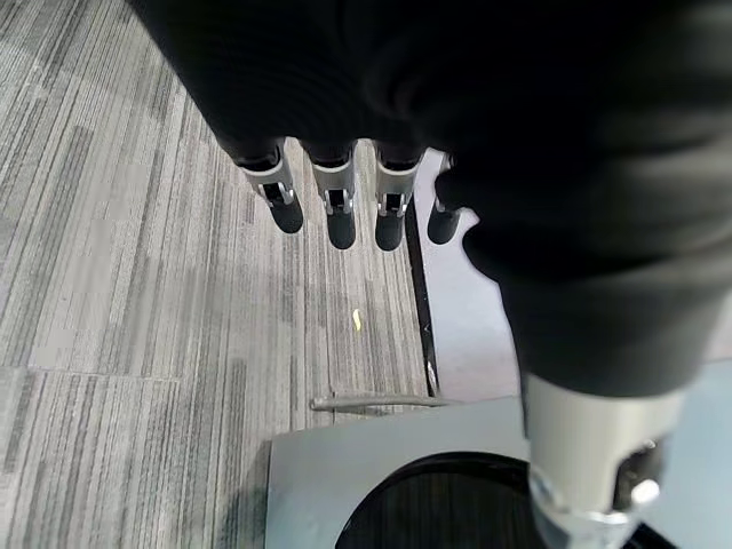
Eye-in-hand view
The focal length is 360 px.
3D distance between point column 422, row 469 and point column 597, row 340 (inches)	13
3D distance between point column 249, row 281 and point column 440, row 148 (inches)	29
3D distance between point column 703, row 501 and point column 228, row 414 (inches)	25
